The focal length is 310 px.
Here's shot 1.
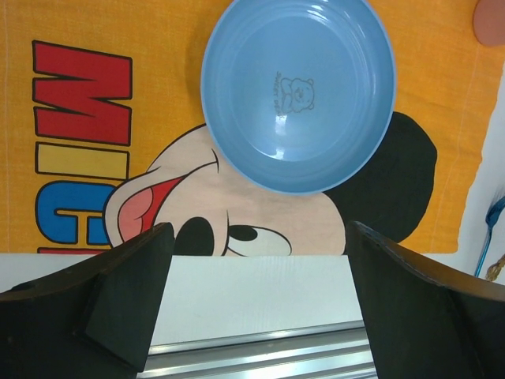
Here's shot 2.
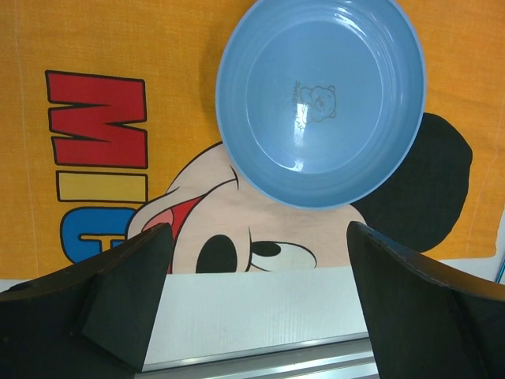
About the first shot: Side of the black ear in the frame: right.
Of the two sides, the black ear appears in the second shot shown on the right.
